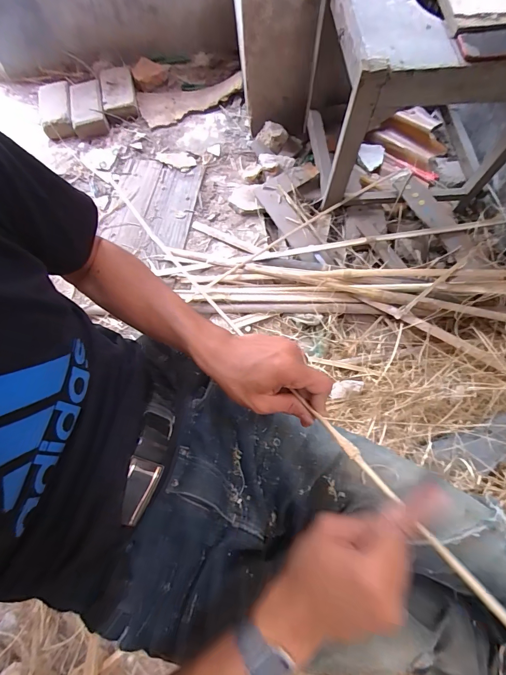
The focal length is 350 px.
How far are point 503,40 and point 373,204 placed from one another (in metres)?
0.420

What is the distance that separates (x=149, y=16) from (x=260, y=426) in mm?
1464

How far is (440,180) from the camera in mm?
1062

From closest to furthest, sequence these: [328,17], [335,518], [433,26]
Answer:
1. [335,518]
2. [433,26]
3. [328,17]

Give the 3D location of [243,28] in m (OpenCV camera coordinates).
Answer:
(-0.026, -0.896, 1.029)

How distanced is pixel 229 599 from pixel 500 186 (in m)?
1.170

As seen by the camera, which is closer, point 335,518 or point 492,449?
point 335,518

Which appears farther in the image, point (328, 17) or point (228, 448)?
point (328, 17)

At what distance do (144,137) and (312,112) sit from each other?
0.558 m

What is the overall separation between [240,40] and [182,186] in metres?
0.443

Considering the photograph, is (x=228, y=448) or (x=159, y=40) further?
(x=159, y=40)

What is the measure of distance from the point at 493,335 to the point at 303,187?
0.650m

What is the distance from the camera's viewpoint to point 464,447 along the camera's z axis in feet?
2.486

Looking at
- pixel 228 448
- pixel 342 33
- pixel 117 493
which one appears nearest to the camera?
pixel 117 493

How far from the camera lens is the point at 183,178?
111.7 centimetres

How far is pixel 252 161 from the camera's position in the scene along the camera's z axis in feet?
3.657

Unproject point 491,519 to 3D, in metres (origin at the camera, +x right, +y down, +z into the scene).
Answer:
(0.291, 0.223, 0.433)

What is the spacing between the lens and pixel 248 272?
94.4 cm

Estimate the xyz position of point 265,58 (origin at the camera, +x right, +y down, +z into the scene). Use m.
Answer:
(0.037, -0.844, 1.074)

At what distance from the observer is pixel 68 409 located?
0.333m

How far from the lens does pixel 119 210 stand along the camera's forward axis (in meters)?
1.075

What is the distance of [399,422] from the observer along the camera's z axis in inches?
32.05

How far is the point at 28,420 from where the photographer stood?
0.290m
